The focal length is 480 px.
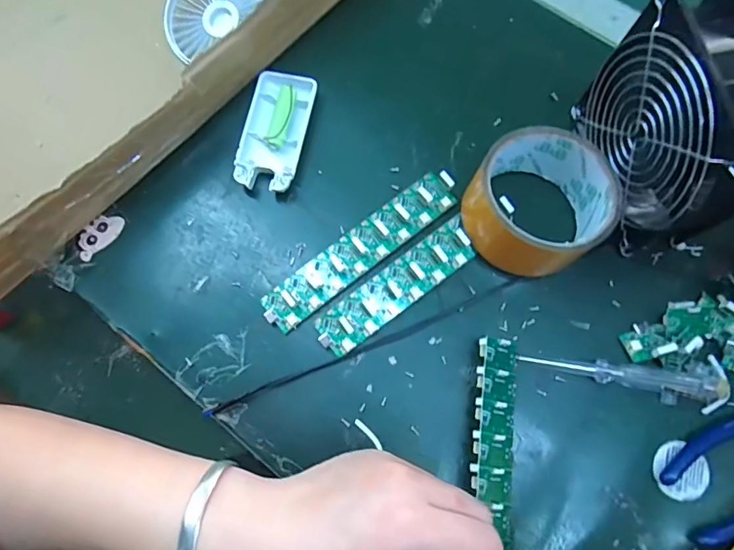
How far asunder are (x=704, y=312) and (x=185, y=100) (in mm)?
377

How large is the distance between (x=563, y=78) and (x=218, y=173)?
27.6cm

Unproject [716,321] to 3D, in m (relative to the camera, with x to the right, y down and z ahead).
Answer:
(0.230, 0.031, 0.329)

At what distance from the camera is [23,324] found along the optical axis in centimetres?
102.2

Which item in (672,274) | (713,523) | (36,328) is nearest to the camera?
(713,523)

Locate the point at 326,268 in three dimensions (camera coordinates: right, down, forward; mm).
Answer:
(-29, -5, 342)

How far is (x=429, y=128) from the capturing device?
37.8 centimetres

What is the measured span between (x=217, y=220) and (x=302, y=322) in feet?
0.335

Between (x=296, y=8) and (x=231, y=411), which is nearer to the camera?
(x=231, y=411)

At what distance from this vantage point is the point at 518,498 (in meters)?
0.303

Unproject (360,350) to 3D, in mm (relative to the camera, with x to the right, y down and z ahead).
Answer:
(-5, 51, 330)

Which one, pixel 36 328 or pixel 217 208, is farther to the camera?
pixel 36 328

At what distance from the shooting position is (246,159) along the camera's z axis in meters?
0.359

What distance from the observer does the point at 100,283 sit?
34.7 cm

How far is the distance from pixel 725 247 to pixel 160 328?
39.7cm

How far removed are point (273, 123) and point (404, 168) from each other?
10.5 centimetres

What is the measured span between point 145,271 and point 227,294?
0.065 metres

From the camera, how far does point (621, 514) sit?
0.303m

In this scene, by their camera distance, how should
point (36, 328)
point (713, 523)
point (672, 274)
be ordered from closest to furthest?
point (713, 523), point (672, 274), point (36, 328)

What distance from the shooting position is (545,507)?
0.994 feet

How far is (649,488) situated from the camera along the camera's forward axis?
0.308 metres

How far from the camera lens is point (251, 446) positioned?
317 mm

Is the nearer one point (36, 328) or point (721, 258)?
point (721, 258)
